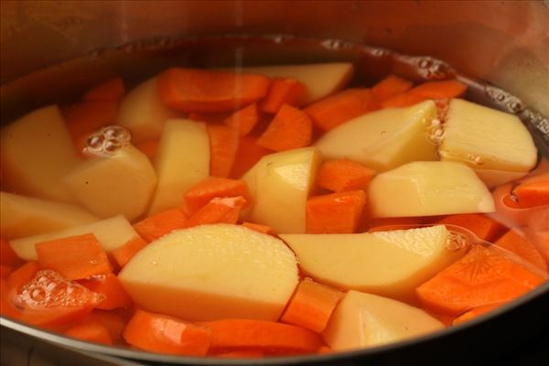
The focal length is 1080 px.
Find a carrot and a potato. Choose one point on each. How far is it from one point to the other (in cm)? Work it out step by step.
Carrot: pixel (477, 282), depth ≈ 34.0 cm
Potato: pixel (375, 258), depth ≈ 34.9 cm
Offset in the image plane ≈ 3.2 cm
Depth offset = 34.9 - 34.0 = 0.9 cm
Distance = √(offset in the image plane² + depth offset²) = √(3.2² + 0.9²) = 3.3 cm
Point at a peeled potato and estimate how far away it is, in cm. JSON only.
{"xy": [212, 274], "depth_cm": 33.8}
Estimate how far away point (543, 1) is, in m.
0.41
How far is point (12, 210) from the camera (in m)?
0.38
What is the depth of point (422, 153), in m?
0.39
